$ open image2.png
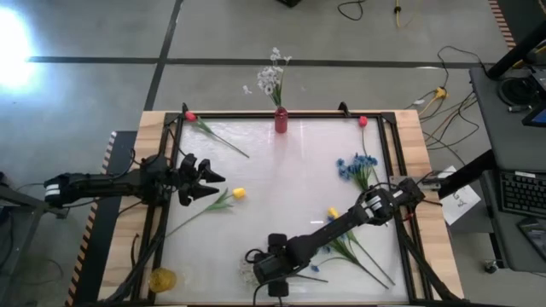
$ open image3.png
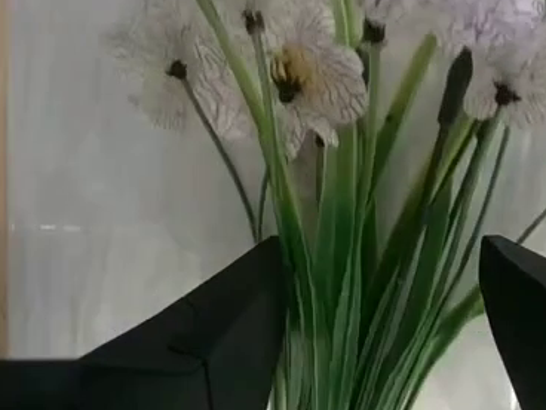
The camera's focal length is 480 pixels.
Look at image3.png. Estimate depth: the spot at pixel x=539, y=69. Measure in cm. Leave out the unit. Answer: 9.5
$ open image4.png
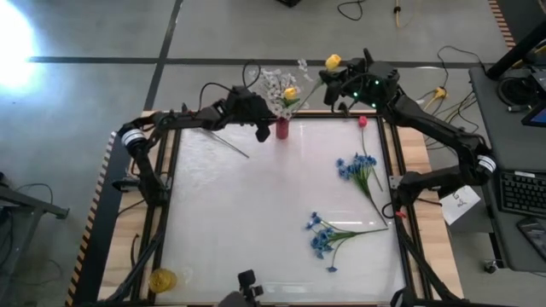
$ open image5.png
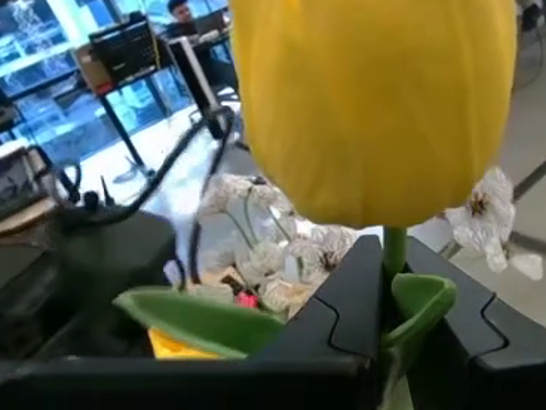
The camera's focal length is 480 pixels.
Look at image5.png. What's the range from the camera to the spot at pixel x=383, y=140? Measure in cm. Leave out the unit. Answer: 7.2
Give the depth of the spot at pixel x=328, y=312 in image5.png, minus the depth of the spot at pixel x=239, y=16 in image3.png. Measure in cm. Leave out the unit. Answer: -3.7
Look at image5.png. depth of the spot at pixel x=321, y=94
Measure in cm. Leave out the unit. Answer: 7.1
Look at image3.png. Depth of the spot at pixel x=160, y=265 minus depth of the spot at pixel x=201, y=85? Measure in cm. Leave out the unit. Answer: 2.2
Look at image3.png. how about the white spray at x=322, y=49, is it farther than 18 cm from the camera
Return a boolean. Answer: False
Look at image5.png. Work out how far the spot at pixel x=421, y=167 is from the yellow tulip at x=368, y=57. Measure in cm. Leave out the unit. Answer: 1.9
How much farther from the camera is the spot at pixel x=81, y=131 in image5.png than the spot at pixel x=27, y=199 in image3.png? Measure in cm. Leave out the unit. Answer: 429.8
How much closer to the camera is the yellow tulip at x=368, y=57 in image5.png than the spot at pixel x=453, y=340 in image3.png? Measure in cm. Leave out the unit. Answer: 4.9
